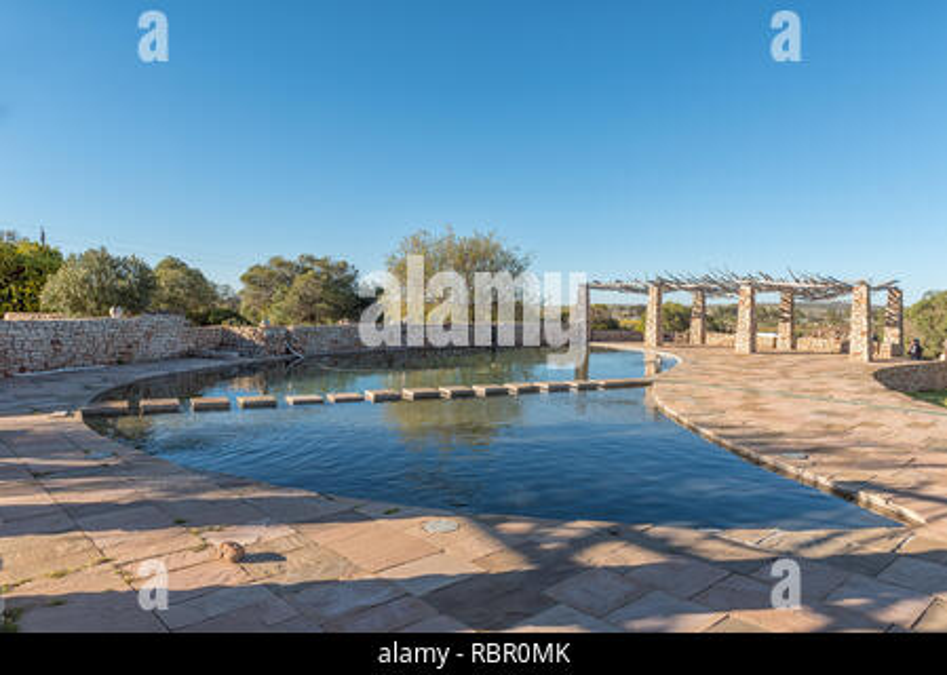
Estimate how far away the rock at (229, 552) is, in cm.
333.2
